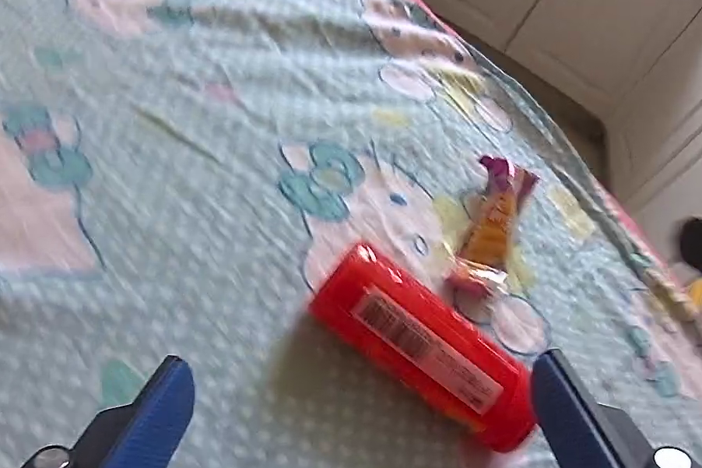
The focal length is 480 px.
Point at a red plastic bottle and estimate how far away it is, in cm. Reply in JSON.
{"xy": [371, 301], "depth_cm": 15.2}
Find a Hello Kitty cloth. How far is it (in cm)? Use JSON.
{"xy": [60, 125], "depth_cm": 16.6}
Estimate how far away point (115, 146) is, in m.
0.172
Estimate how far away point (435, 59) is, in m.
0.290
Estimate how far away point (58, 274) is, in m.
0.138
